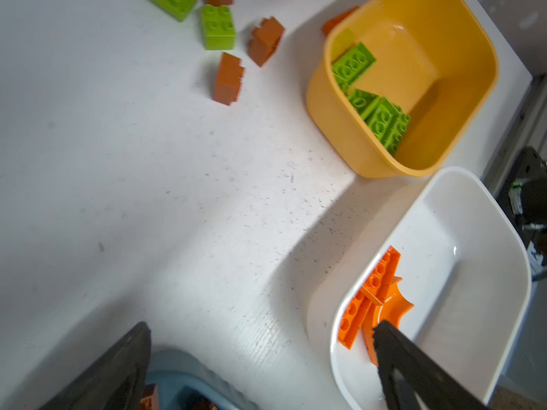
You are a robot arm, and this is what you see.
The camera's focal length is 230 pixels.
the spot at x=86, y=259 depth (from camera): 183 millimetres
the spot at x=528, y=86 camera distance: 440 millimetres
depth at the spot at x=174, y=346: 197 millimetres
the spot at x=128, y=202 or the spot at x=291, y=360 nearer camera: The spot at x=128, y=202
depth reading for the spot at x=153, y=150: 211 millimetres
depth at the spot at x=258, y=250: 232 millimetres
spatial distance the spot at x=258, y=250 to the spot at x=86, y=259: 146 millimetres
